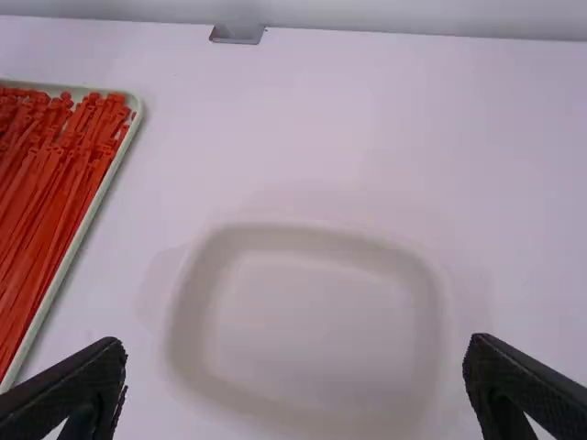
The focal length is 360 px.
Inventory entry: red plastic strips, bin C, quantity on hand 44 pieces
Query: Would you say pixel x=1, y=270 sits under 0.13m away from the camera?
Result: no
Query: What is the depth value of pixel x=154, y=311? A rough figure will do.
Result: 0.29m
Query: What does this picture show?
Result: A white surface with a blurry, pale, rounded-square dish in the middle, a tray of thin red plastic strips at the left, and black gripper fingers at the bottom corners.
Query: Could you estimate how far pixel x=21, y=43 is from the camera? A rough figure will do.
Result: 0.47m
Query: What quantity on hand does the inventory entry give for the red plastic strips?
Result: 44 pieces
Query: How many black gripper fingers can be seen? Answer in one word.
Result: Two
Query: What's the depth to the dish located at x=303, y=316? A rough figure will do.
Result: 0.27m
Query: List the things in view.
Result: Pale dish, tray, red plastic strips, small grey metal tab, black gripper fingers
